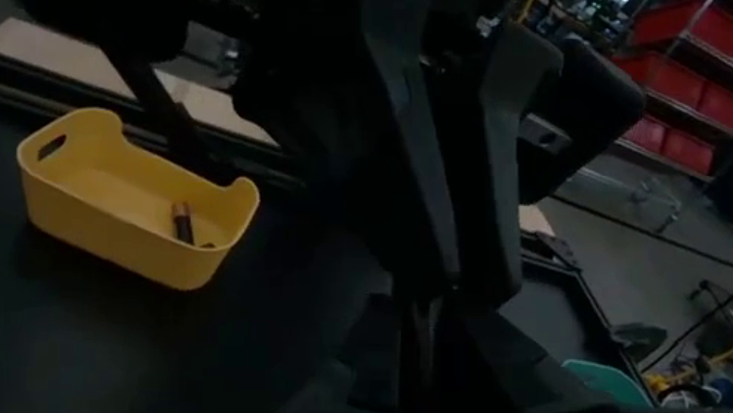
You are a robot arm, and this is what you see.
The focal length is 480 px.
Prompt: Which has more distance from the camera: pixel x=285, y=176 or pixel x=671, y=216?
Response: Pixel x=671, y=216

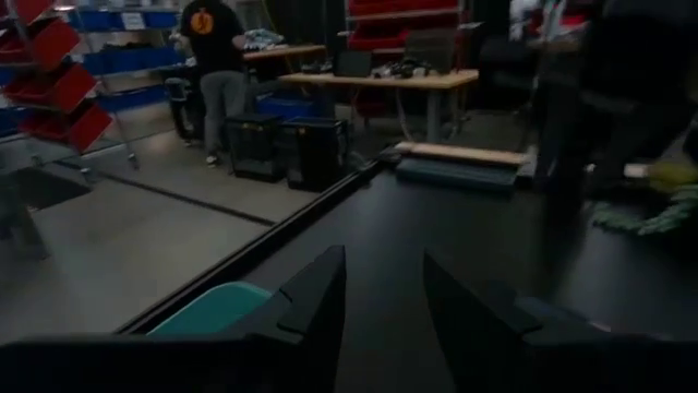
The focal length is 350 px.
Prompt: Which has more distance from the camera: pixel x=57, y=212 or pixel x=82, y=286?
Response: Pixel x=57, y=212

